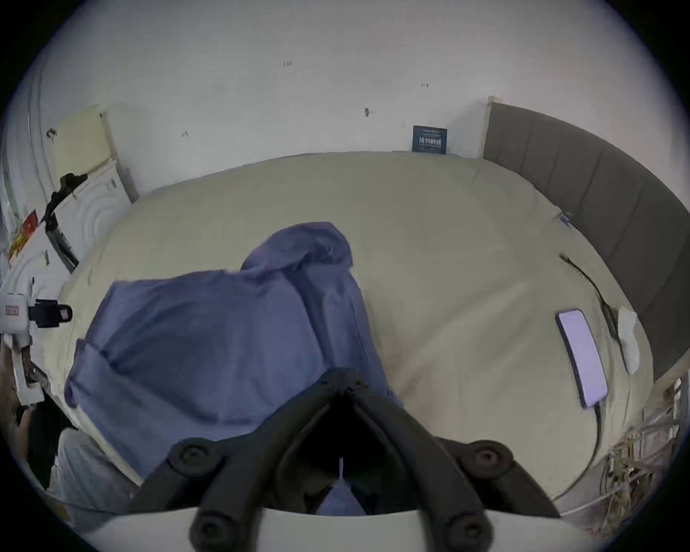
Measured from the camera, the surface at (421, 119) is 78.5cm away.
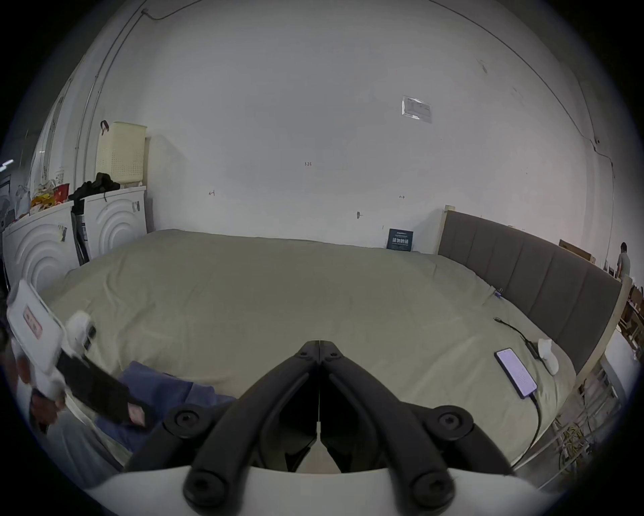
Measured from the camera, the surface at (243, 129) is 96.7cm away.
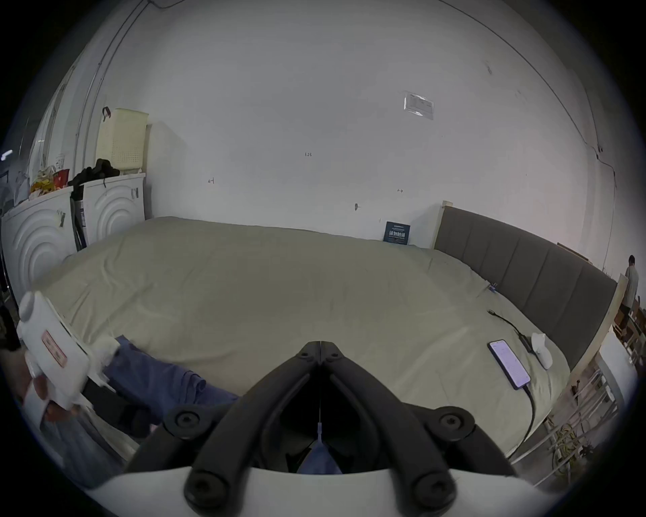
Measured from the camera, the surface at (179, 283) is 42.7cm away.
